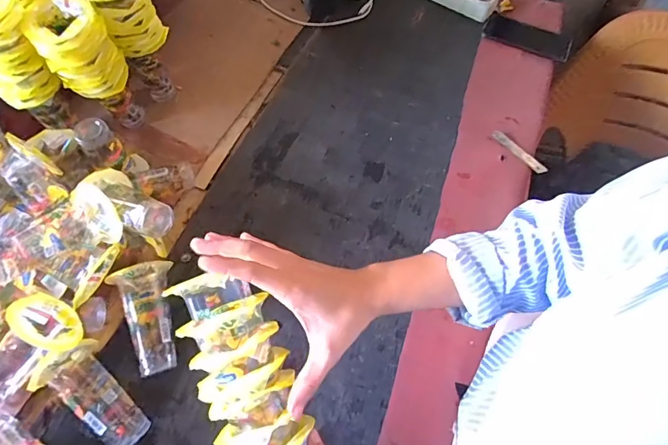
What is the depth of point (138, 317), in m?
0.48
